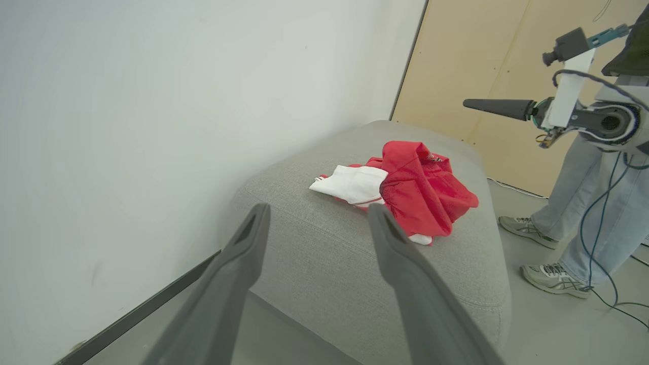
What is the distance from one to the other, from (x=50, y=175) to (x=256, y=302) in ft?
1.60

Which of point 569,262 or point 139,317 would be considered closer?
point 139,317

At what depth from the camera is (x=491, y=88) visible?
151.5 cm

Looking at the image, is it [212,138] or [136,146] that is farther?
[212,138]

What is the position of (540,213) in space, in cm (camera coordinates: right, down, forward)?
(97.2, 17.9, 108.4)

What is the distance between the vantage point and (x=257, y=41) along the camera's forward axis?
21.08 inches

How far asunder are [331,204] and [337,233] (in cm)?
5.9

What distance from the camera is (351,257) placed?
0.40 meters

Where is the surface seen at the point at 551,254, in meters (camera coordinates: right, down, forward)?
(1.022, 0.367, 1.070)

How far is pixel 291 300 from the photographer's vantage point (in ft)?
1.52

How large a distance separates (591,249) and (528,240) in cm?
32.6

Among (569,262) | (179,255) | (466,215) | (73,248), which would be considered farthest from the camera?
(569,262)

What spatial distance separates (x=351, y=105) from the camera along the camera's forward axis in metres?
1.16

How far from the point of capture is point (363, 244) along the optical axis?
0.40 meters

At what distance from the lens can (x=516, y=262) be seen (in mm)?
978

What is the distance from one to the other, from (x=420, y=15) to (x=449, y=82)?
18.05 inches

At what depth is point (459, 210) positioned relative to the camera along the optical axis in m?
0.39

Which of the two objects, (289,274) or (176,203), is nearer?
(289,274)

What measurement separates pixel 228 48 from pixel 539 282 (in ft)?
3.96

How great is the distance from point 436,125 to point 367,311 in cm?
159.7

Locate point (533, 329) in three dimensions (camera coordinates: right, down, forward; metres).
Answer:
(0.628, 0.473, 0.708)

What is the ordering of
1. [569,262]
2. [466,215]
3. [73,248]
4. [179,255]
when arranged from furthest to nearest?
[569,262] → [179,255] → [466,215] → [73,248]

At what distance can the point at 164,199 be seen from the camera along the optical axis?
1.589ft
